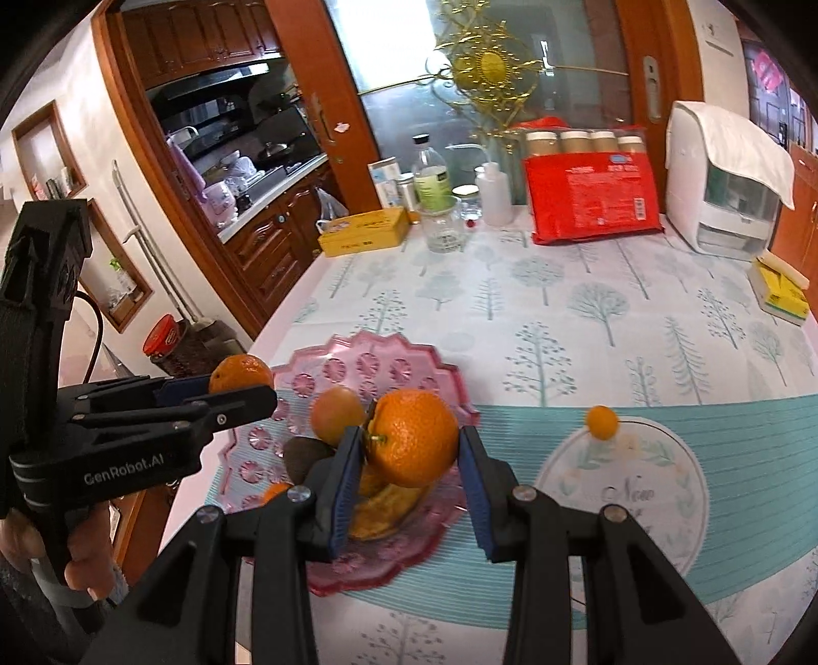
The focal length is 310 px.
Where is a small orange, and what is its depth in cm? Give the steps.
Location: (413, 428)
Edge pixels: (410, 487), (415, 389)
Span in pixels = sqrt((415 - 410)^2 + (487 - 389)^2) = 98 px
Actual span: about 3.6 cm
Depth = focal length * actual span / span in pixels = 310 * 3.6 / 98 = 11.4 cm
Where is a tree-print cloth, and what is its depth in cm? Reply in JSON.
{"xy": [623, 322], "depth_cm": 35.1}
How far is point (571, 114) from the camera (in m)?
0.455
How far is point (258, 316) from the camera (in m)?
1.290
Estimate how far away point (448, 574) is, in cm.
22.7
